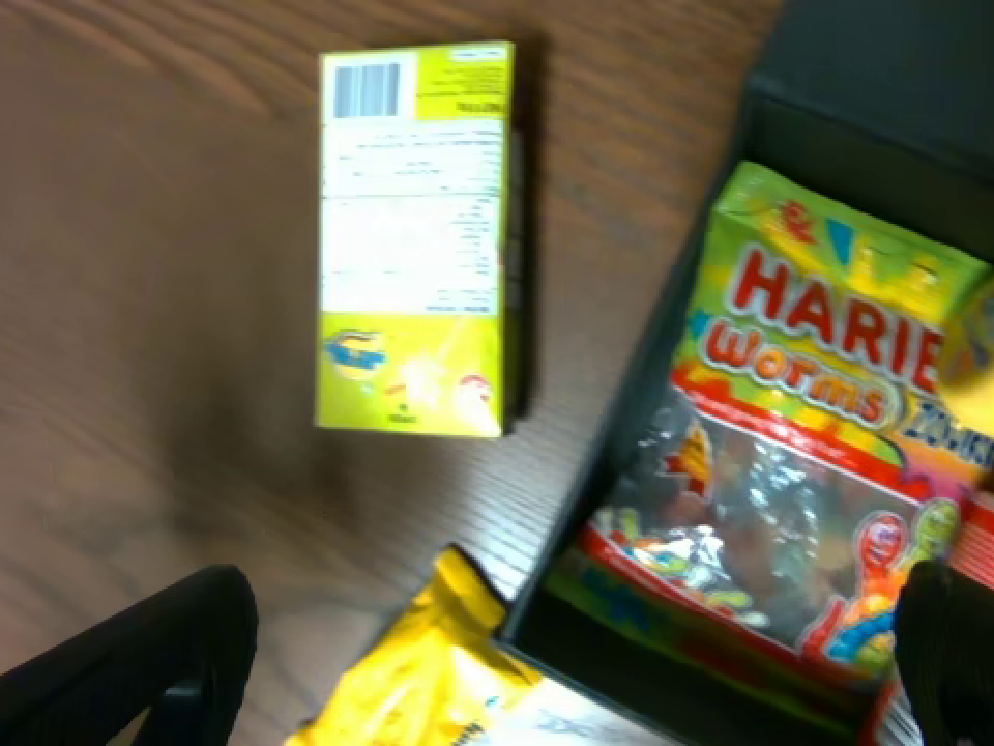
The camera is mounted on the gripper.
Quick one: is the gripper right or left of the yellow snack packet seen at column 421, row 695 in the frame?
right
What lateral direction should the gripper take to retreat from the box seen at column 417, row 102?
right
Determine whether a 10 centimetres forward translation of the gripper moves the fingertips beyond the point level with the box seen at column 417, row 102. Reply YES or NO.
NO.
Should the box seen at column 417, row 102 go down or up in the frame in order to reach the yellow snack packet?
down
